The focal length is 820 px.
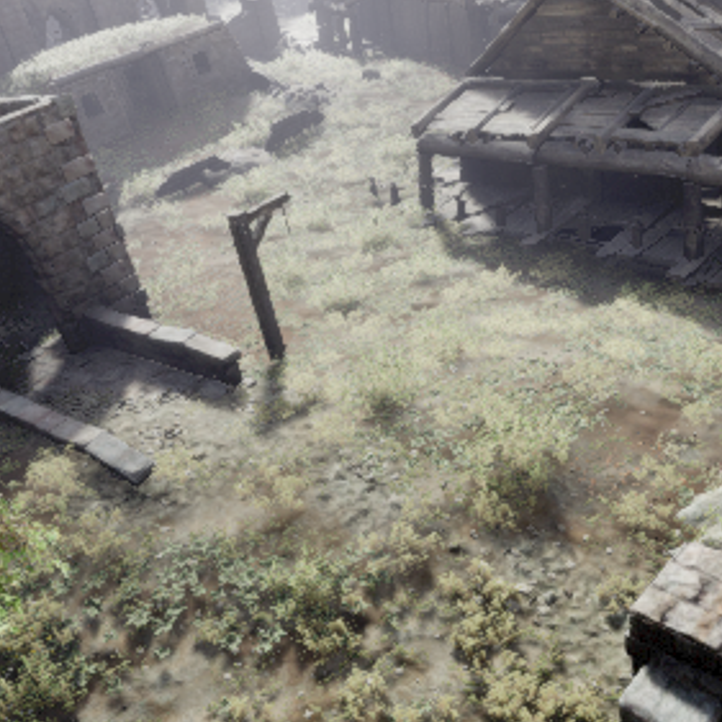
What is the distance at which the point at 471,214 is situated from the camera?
24401mm

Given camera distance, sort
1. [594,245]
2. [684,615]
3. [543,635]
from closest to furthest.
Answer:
[684,615] → [543,635] → [594,245]

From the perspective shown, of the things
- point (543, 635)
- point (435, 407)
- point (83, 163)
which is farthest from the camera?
point (83, 163)

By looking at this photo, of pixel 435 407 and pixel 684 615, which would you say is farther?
pixel 435 407

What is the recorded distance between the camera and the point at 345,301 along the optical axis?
20.2 meters

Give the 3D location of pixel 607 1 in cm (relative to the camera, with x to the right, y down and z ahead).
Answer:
(606, -885, 2041)

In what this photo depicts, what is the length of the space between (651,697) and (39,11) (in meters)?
39.1

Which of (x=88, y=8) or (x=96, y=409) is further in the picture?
(x=88, y=8)

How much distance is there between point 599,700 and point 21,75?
1259 inches

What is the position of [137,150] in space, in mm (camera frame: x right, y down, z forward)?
(-8595, -8077, 31542)

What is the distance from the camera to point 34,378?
18.4 meters

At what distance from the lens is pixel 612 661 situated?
1035cm

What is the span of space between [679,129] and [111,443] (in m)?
14.2

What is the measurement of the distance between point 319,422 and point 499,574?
4210 millimetres

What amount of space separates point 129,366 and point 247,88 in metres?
21.8

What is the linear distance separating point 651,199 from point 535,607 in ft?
46.7

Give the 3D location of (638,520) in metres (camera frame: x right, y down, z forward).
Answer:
(4.16, 2.39, 12.36)

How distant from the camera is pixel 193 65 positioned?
34186 millimetres

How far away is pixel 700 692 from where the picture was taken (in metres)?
8.22

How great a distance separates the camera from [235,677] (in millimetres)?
10647

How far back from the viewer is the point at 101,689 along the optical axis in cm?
1063

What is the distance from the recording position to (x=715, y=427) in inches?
548

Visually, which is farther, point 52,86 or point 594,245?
point 52,86
